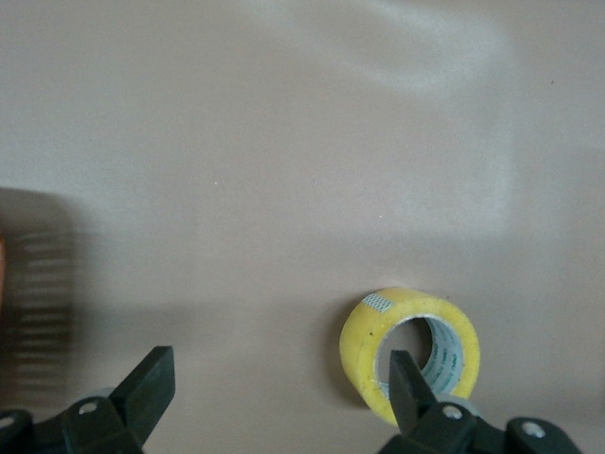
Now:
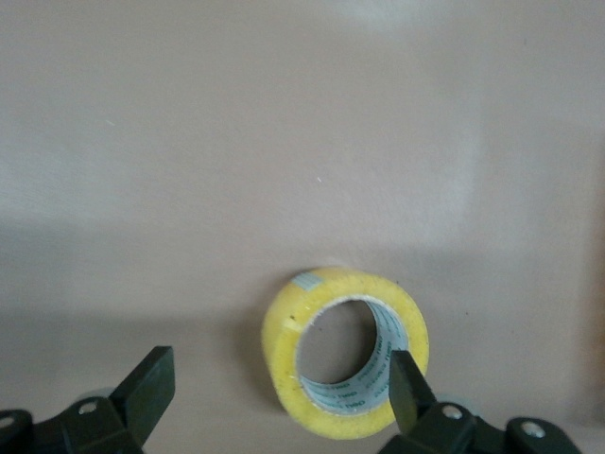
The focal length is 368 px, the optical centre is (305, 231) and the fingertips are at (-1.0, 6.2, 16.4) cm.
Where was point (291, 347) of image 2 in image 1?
[371, 357]
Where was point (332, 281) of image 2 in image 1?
[400, 303]
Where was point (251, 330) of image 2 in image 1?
[331, 342]
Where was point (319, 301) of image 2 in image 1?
[391, 320]
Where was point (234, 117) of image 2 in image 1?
[311, 171]
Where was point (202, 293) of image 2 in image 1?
[292, 314]
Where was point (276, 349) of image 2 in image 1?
[359, 359]
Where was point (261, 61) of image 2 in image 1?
[330, 122]
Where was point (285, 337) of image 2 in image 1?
[366, 349]
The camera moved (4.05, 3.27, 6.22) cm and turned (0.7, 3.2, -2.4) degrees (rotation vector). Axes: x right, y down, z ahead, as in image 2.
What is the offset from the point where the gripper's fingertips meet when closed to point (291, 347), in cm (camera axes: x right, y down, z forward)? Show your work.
Match in image 1: (371, 357)
Lens distortion: small
Corrected for the turn = (371, 357) rotated by (-0.7, -3.2, 2.4) degrees = (345, 363)
Parallax in x = 345 - 291 = 54 px
Pixels from centre = 345 - 305 = 40 px
Depth = (focal length * move right - pixels from centre * move ahead) / parallax = (368 * 4.05 - 40 * 6.22) / 54 = (1490.4 - 248.8) / 54 = 1241.6 / 54 = 23.0 cm
Right of the camera = (x - centre x) * depth / focal length = (291 - 305) * 23.0 / 368 = -0.9 cm
Down from the camera = (y - centre y) * depth / focal length = (347 - 231) * 23.0 / 368 = 7.2 cm
Offset = (right, down, depth) - fingertips = (-0.9, 7.2, 23.0) - (-1.0, 6.2, 16.4) = (0.1, 1.0, 6.6) cm
Is that point where the fingertips would close? no
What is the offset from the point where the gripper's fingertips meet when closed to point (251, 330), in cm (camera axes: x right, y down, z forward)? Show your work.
Match in image 1: (331, 342)
Lens distortion: small
Corrected for the turn = (331, 342) rotated by (-0.7, -3.2, 2.4) degrees = (306, 347)
Parallax in x = 306 - 251 = 55 px
Pixels from centre = 306 - 305 = 1 px
Depth = (focal length * move right - pixels from centre * move ahead) / parallax = (368 * 4.05 - 1 * 6.22) / 55 = (1490.4 - 6.22) / 55 = 1484.18 / 55 = 27.0 cm
Right of the camera = (x - centre x) * depth / focal length = (251 - 305) * 27.0 / 368 = -4.0 cm
Down from the camera = (y - centre y) * depth / focal length = (330 - 231) * 27.0 / 368 = 7.3 cm
Offset = (right, down, depth) - fingertips = (-4.0, 7.3, 27.0) - (-1.0, 6.2, 16.4) = (-3.0, 1.1, 10.6) cm
Is that point where the fingertips would close? no
